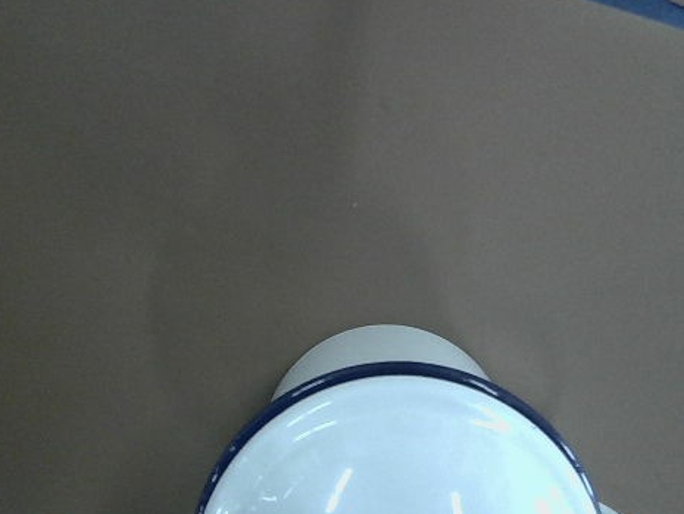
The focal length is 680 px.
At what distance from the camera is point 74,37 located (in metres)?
0.270

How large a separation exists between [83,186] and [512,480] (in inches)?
7.76

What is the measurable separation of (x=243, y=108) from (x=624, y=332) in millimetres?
176

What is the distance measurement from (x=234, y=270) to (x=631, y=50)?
0.585ft

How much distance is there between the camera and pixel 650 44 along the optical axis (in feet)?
0.864

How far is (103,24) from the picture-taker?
0.269 m

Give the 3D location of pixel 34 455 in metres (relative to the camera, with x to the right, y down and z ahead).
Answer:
(-0.126, 0.081, 0.283)

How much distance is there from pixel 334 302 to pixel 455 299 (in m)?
0.048

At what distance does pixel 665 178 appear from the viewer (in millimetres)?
267

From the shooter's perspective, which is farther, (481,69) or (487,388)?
(481,69)

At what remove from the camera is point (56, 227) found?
27.6 cm

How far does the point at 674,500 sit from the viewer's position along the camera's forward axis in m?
0.277

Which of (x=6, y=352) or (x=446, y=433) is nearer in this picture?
(x=446, y=433)

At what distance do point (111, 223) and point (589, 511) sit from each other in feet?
0.659

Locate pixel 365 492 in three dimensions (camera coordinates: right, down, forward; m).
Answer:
(0.006, 0.058, 0.168)

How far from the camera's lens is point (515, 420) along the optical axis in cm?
17.7

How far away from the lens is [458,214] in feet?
0.889

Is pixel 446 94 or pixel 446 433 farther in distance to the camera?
pixel 446 94

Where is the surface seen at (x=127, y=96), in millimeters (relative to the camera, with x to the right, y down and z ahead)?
(-84, -63, 271)

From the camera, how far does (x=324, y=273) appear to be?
0.274 metres

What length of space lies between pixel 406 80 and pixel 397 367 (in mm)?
129
